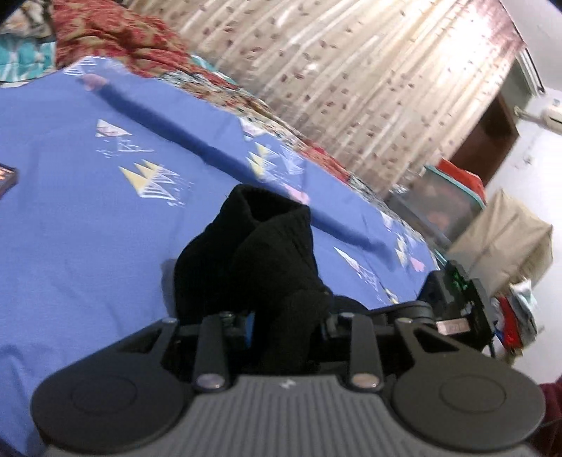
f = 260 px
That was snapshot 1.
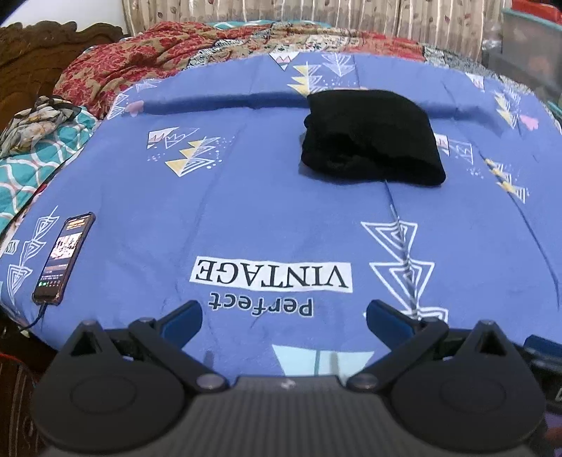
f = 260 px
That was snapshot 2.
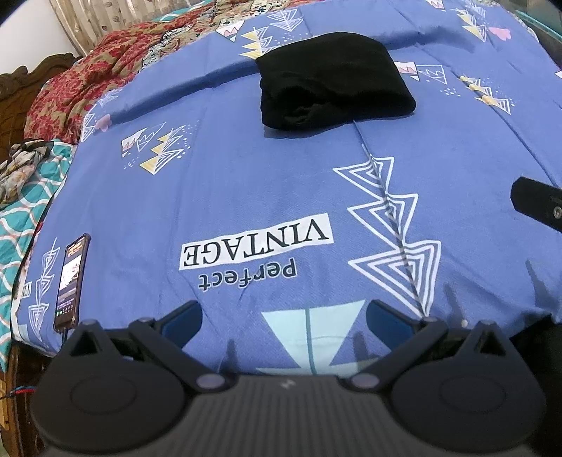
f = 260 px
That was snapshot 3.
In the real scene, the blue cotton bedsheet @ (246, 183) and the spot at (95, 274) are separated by 256 mm, point to point.
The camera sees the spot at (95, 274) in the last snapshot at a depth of 302 mm.
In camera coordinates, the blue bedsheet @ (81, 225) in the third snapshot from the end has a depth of 185 mm.
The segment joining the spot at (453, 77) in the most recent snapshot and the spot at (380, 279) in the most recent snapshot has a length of 448 mm.
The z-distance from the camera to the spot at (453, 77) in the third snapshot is 357 mm.
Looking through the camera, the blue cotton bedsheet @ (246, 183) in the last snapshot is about 320 mm away.
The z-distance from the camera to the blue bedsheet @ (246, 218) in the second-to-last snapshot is 322 mm.
